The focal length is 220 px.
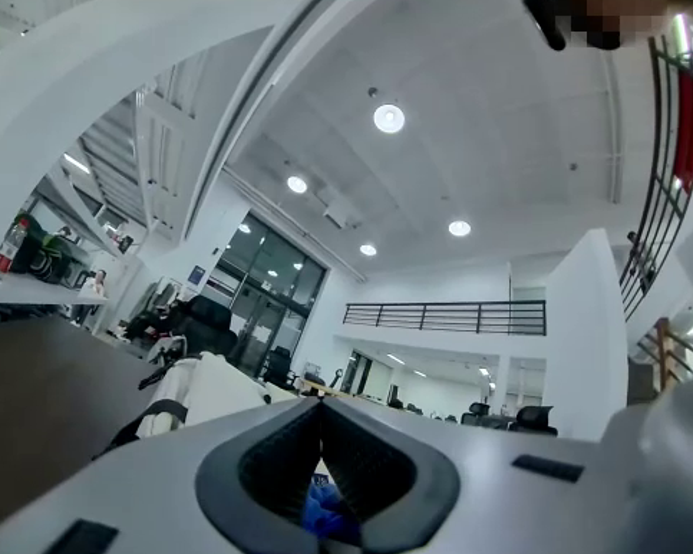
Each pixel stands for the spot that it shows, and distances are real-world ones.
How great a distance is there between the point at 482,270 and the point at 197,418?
687.8 centimetres

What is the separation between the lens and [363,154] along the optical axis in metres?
5.060

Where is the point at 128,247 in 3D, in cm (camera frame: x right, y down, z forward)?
(-200.5, -31.7, 142.2)

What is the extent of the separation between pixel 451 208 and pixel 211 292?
6.741 metres

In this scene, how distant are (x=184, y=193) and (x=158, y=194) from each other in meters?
1.352

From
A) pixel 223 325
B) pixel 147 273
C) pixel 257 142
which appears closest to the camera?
pixel 223 325

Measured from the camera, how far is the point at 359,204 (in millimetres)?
6366

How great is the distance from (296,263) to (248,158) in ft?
12.053

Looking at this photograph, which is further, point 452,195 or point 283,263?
point 283,263

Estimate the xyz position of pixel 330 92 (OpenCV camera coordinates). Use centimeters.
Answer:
(-22.5, -398.0, 390.4)

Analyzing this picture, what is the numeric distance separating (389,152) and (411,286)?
394.3cm

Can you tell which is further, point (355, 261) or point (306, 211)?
point (355, 261)

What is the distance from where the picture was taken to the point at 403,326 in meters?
6.057

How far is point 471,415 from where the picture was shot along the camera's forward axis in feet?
8.435

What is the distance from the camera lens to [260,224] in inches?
247.47

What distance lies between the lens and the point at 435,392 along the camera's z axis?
675.5cm

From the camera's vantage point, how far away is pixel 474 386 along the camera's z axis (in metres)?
6.152

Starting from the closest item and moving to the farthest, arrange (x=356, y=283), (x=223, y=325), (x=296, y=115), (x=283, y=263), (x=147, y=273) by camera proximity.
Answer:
(x=223, y=325) → (x=147, y=273) → (x=296, y=115) → (x=283, y=263) → (x=356, y=283)

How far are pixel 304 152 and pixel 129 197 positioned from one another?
5.019m

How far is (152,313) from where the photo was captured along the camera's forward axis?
306.7 cm

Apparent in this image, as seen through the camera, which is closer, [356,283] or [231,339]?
[231,339]

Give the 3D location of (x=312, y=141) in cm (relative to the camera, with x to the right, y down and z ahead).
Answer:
(-80.5, -350.4, 505.6)

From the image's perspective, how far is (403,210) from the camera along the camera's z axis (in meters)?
6.062
